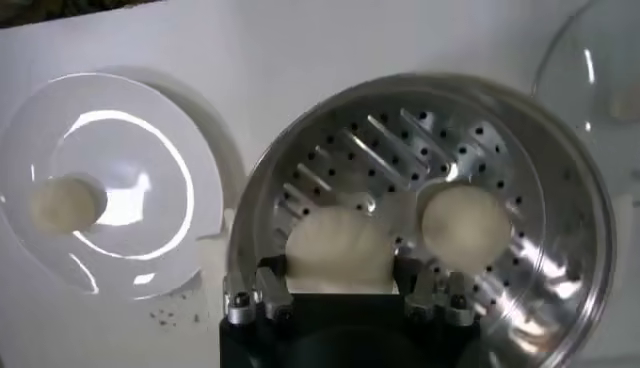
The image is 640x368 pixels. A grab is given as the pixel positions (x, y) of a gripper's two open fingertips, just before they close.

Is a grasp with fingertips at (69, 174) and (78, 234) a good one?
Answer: Yes

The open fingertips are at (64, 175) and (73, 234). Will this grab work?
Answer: Yes

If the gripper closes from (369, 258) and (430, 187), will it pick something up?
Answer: No

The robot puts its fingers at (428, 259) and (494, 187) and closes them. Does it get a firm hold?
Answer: Yes

